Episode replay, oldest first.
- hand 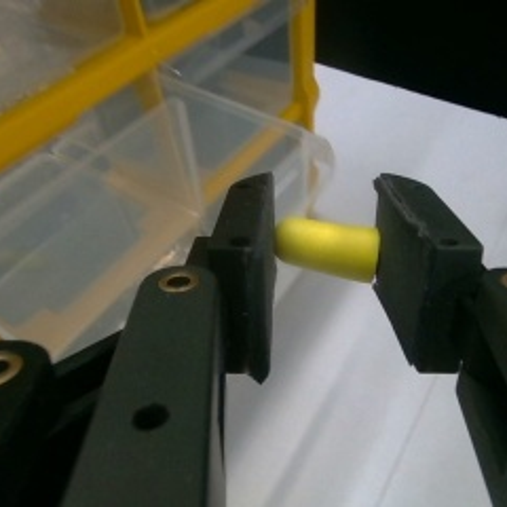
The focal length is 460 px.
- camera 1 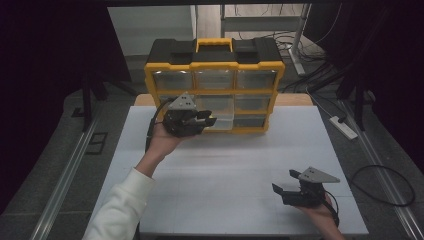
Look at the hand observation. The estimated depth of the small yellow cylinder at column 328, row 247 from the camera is 96 mm.
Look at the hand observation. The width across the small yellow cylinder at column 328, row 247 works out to 11 mm.
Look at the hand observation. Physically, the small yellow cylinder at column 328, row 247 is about 21 mm in length.
